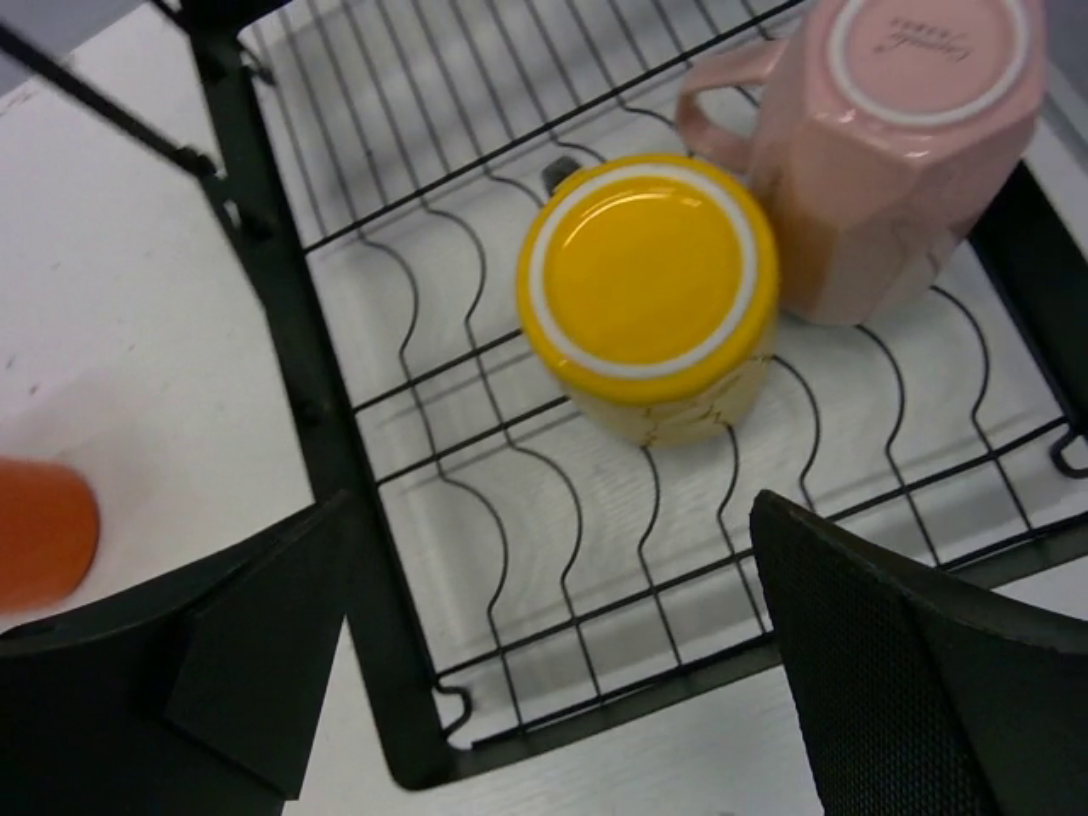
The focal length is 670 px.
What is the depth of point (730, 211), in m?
0.200
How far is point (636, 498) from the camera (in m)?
0.293
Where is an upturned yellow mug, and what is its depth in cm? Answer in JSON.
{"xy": [646, 289], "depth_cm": 20.3}
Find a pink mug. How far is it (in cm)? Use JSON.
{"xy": [884, 153], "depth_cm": 17.2}
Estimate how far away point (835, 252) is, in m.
0.213
